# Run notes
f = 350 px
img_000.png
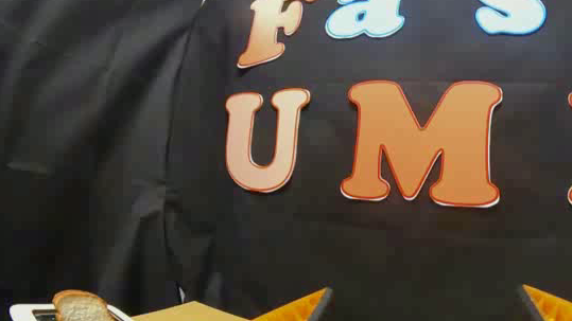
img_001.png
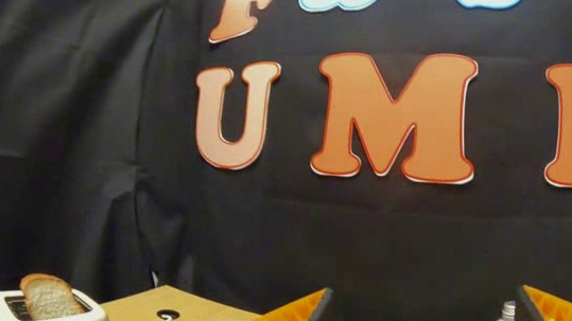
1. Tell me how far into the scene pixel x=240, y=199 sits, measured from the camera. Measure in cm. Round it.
98 centimeters
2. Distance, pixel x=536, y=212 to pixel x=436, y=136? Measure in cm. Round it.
29 centimeters
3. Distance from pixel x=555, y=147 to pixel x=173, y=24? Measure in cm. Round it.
138 centimeters
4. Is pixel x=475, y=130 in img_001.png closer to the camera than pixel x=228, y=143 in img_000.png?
Yes
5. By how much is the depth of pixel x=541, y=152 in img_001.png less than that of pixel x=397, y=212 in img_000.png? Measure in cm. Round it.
19 centimeters
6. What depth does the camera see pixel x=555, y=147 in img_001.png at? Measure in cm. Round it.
57 centimeters
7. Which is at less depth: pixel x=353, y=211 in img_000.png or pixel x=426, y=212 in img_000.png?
Pixel x=426, y=212 in img_000.png
